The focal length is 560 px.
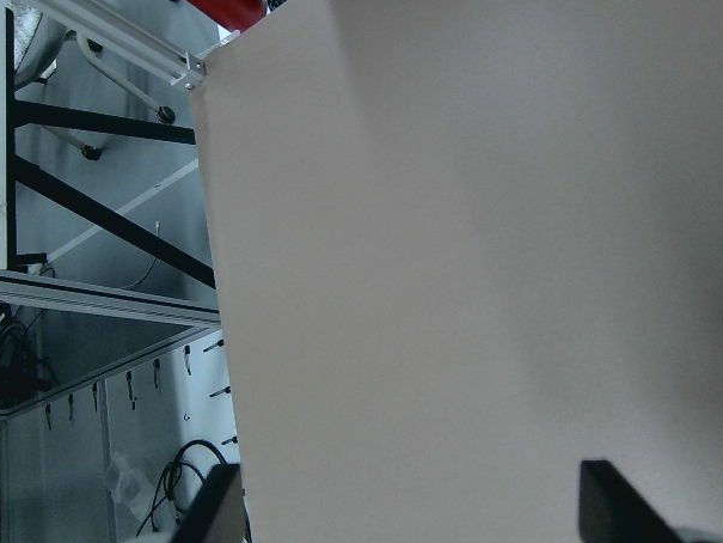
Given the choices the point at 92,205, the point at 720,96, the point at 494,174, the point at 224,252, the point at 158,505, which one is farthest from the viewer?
the point at 158,505

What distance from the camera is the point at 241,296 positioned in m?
0.58

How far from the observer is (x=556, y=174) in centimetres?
44.2

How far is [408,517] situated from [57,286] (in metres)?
0.89

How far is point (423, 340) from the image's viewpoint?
1.543 feet

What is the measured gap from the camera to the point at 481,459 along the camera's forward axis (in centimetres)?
42.6

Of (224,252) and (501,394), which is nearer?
(501,394)

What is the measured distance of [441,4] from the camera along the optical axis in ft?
1.75

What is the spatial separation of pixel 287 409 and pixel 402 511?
142 mm

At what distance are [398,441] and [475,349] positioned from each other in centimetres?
10.1

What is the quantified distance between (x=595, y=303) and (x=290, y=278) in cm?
28.5

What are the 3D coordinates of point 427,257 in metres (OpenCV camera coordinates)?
(0.057, -0.012, 0.485)

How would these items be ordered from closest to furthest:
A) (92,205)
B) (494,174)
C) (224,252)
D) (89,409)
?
(494,174), (224,252), (92,205), (89,409)

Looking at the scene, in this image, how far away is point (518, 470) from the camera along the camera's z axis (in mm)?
411

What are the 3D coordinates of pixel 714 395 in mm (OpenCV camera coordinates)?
(228, 80, 357)

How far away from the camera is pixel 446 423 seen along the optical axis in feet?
1.46

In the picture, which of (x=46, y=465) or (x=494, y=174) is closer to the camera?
(x=494, y=174)

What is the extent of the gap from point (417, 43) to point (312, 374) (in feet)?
1.09

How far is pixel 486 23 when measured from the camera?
0.51 metres

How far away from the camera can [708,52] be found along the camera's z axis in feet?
1.32

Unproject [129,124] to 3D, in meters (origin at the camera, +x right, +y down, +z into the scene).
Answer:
(-0.614, -0.388, 1.475)

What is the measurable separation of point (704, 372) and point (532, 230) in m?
0.16

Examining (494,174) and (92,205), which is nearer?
(494,174)
